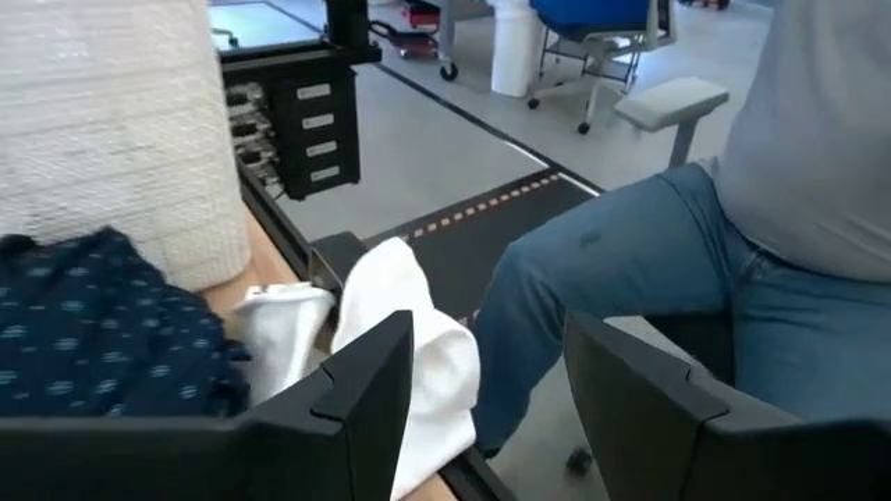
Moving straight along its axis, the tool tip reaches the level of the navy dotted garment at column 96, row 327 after 5.4 cm.
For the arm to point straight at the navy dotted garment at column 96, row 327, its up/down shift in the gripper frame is 2.9 cm down.
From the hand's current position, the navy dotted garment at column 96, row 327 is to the left.
